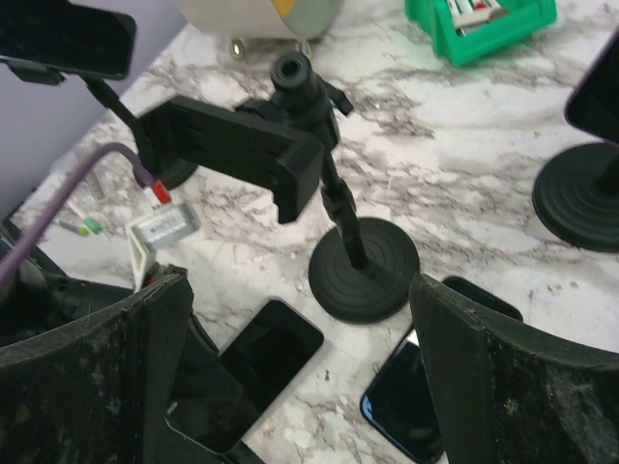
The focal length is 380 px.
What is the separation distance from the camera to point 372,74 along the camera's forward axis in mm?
508

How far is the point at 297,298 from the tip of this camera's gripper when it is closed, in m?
0.252

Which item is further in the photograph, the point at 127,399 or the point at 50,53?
the point at 50,53

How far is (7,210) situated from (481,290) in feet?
2.481

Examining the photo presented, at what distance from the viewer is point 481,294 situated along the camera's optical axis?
0.332 m

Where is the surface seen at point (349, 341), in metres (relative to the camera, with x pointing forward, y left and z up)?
(0.360, -0.035, -0.102)

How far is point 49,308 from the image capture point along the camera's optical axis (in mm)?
266

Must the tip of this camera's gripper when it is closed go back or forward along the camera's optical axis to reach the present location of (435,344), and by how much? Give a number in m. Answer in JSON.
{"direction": "back", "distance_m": 0.031}

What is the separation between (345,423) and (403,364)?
73mm

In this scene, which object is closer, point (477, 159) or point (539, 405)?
point (539, 405)

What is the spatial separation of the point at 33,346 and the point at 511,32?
514 millimetres

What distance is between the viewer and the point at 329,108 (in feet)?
0.612

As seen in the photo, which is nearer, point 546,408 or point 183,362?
point 546,408

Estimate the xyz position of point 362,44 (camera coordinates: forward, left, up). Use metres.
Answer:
(0.542, -0.072, 0.273)

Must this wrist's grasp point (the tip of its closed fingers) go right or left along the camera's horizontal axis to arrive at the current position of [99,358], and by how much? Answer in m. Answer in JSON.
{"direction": "left", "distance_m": 0.043}

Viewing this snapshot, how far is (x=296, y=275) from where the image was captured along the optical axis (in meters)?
0.408

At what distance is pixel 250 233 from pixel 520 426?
400mm

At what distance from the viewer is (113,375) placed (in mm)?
92

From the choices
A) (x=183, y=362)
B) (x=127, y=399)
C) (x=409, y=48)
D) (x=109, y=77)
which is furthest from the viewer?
(x=409, y=48)

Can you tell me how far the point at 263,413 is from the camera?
348 mm

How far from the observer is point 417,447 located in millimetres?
296

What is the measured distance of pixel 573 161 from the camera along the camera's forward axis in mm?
355

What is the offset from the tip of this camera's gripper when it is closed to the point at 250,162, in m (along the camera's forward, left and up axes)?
(-0.004, 0.018, 0.047)

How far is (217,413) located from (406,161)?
0.324 metres

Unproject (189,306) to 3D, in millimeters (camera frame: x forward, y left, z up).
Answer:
(147, 48, -28)

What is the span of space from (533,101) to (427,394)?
33.3cm

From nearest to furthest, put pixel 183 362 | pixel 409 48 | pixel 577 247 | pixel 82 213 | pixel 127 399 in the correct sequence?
1. pixel 127 399
2. pixel 183 362
3. pixel 577 247
4. pixel 409 48
5. pixel 82 213
